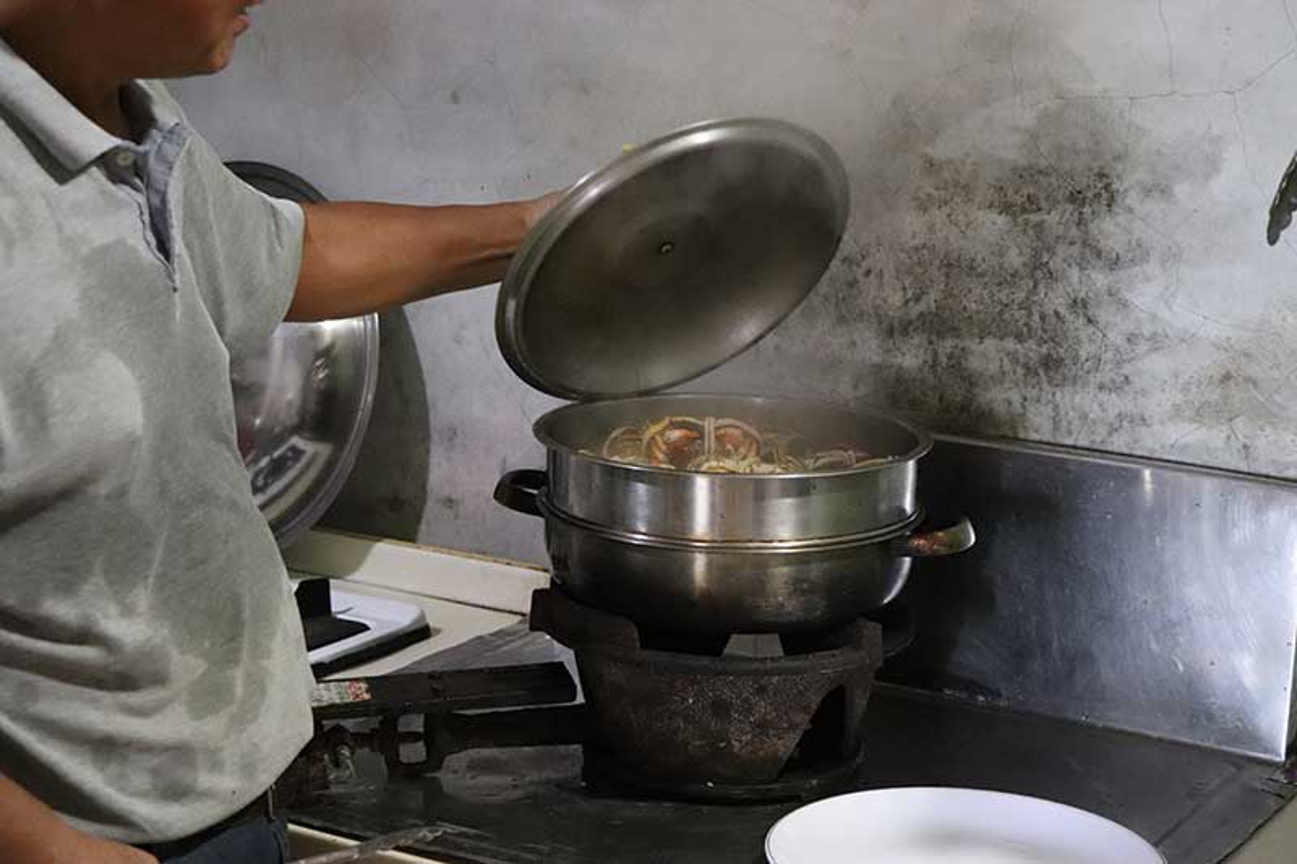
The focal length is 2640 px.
* **the spot at <436, 91> vs the large steamer pot located at <730, 522> depth delta:** 2.1 ft
* **depth reading for the metal pot lid located at <300, 396>:** 9.8 ft
* **which farther the spot at <1124, 78> or the spot at <480, 409>:** the spot at <480, 409>
* **the spot at <947, 491> depth:** 8.6 ft
